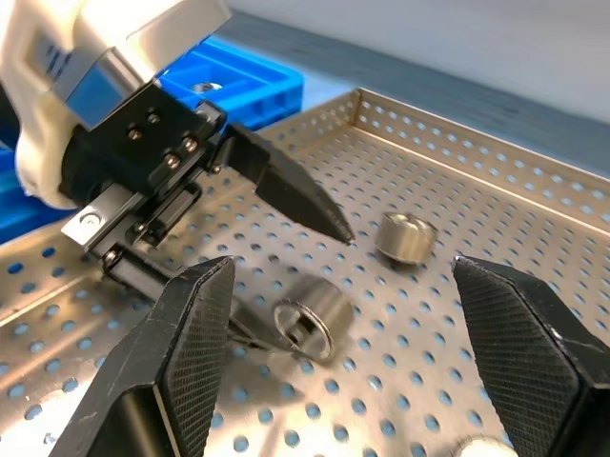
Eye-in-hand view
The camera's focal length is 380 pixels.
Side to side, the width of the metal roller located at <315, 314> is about 34 mm.
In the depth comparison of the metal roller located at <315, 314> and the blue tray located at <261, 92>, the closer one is the metal roller.
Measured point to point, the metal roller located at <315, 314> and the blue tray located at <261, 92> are 190 mm apart.
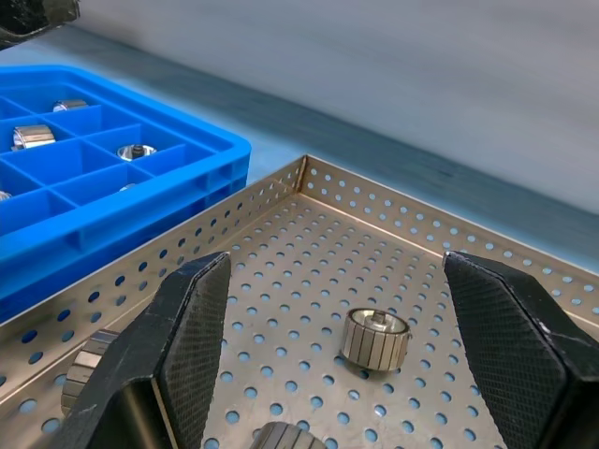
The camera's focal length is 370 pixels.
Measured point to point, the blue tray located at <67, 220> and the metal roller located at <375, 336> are 167 mm apart.
